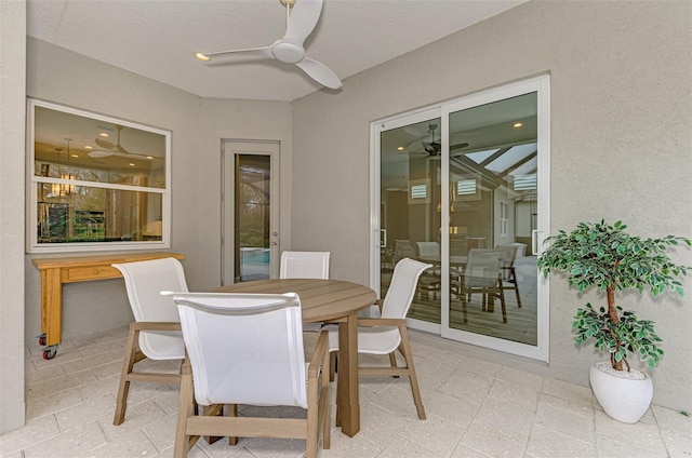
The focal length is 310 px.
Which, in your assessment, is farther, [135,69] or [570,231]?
[135,69]

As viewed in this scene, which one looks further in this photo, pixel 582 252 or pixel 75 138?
pixel 75 138

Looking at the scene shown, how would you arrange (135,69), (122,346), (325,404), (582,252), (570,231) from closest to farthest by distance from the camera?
(325,404) < (582,252) < (570,231) < (122,346) < (135,69)

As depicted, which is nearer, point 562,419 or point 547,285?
point 562,419

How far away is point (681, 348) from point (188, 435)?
2863 millimetres

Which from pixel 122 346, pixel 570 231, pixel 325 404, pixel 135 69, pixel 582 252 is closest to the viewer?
pixel 325 404

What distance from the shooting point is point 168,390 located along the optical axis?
7.41 ft

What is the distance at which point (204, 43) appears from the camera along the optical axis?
3135mm

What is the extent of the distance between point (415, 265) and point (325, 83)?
1.85 m

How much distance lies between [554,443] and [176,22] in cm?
416

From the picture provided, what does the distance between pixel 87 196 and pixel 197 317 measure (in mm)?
3289

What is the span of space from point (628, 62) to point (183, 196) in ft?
15.4

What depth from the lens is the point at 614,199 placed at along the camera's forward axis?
7.17 feet

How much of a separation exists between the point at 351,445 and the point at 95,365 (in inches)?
93.2

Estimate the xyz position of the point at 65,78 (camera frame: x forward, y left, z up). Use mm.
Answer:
(3240, 2908, 1563)

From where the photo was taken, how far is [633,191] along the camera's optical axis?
212 cm

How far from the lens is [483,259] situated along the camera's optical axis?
292cm

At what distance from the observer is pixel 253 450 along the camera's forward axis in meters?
1.66

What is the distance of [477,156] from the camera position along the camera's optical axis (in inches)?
115

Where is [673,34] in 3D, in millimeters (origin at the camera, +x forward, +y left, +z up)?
(1994, -2086, 1245)

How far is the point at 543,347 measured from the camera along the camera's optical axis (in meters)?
2.51

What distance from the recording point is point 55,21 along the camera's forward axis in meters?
2.81

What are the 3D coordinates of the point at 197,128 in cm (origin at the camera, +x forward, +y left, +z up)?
(437, 208, 141)
